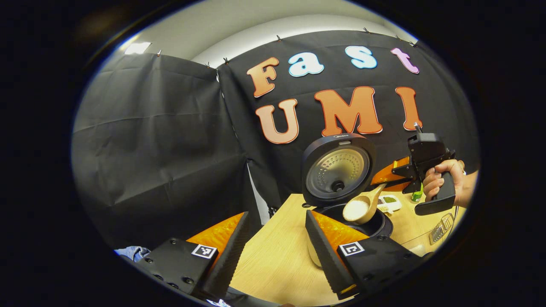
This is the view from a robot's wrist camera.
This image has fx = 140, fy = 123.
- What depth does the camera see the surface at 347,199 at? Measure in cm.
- About 39.7 cm.
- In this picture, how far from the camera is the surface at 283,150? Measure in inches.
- About 37.6 in.
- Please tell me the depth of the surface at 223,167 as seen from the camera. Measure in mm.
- About 914 mm.
